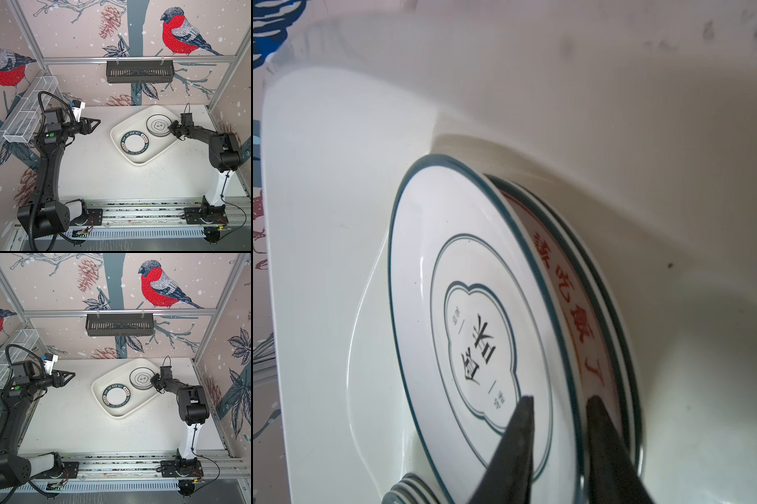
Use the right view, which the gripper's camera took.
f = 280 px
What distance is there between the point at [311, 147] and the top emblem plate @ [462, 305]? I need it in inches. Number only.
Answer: 5.4
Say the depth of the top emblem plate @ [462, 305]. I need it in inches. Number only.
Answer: 6.4
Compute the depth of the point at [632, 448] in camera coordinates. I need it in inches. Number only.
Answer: 3.9
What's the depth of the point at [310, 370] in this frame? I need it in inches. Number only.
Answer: 10.4
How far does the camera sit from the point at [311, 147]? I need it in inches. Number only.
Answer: 7.9
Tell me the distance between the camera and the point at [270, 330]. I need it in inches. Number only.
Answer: 25.0
